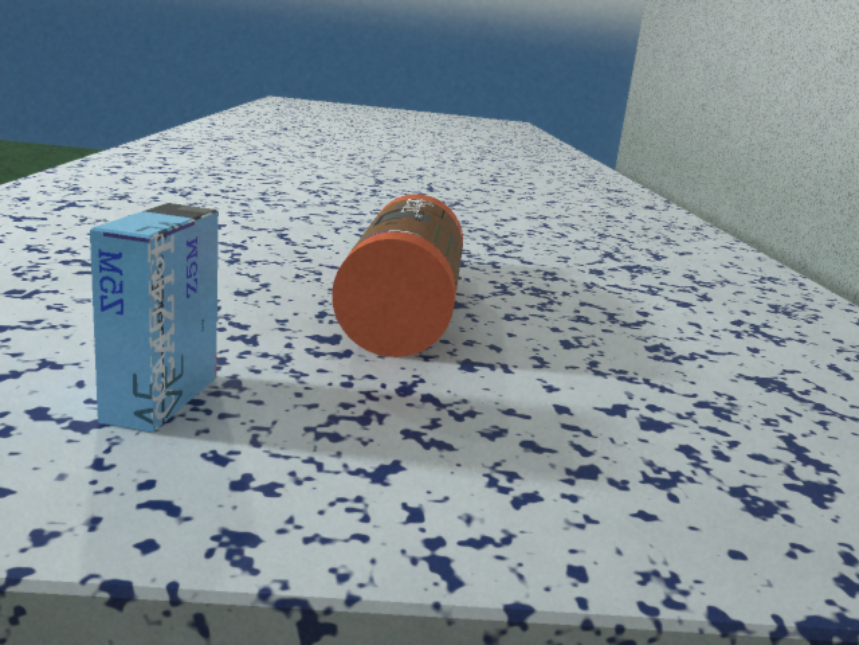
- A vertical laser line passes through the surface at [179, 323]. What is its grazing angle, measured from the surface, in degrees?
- Around 0 degrees.
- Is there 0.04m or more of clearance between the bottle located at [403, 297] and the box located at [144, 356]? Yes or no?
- Yes.
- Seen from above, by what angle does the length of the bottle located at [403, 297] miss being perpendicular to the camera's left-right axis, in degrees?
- Around 2 degrees.
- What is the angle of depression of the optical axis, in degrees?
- Around 19 degrees.
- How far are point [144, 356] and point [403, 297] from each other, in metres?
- Around 0.11m.
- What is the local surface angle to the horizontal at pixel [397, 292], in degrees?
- Around 90 degrees.
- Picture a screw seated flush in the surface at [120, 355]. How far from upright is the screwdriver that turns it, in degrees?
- Around 90 degrees.
